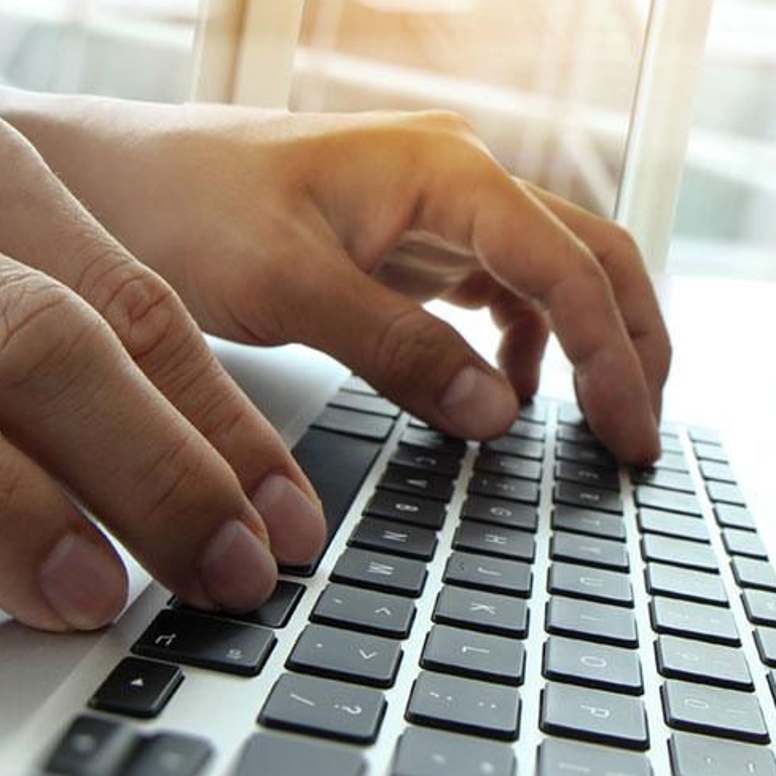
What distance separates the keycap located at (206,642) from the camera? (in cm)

14.2 cm

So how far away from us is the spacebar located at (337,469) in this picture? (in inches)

8.4 in

